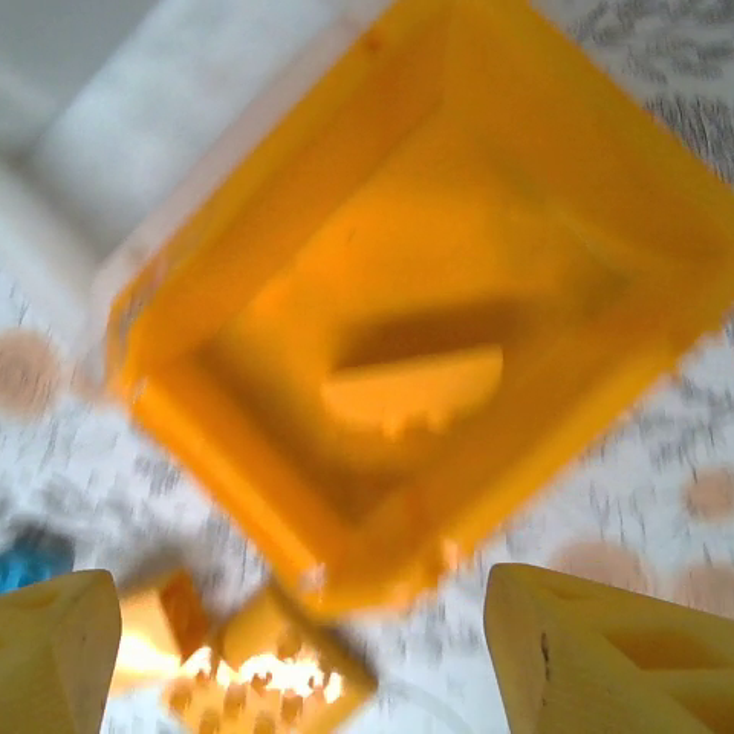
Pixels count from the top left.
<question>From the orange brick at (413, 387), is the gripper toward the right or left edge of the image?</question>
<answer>left</answer>
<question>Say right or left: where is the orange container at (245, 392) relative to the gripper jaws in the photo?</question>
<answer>left</answer>
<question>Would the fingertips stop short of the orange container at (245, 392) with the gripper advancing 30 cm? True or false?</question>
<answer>false</answer>
